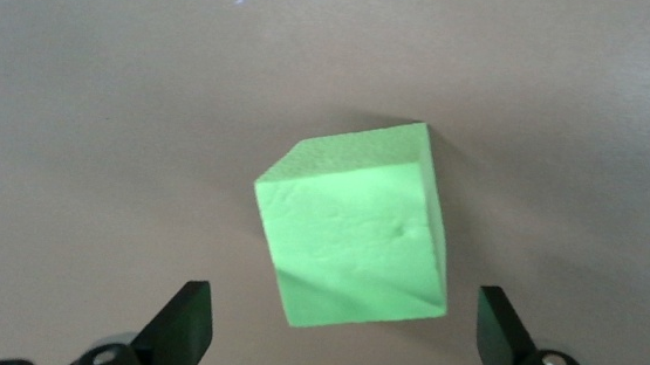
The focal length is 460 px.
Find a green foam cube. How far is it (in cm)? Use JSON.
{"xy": [353, 228], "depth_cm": 16.2}
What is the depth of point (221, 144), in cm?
22.6
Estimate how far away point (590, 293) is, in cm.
21.6
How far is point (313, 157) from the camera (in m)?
0.187
